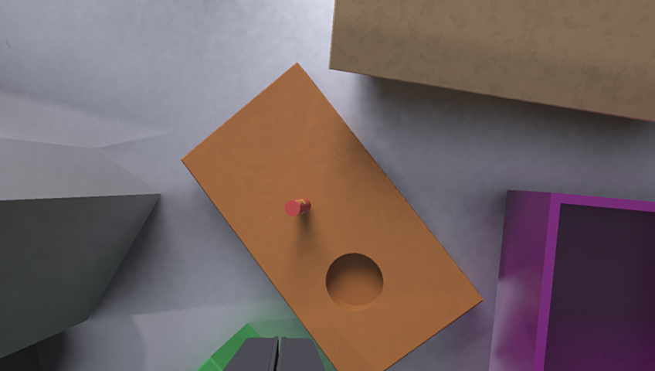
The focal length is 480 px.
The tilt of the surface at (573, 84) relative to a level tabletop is 32 deg.
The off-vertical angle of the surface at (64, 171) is 0 deg.
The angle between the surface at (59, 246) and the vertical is 0 deg.
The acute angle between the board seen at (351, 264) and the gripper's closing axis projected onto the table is 51 deg.
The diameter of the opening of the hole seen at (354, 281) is 0.02 m.
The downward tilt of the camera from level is 81 deg.
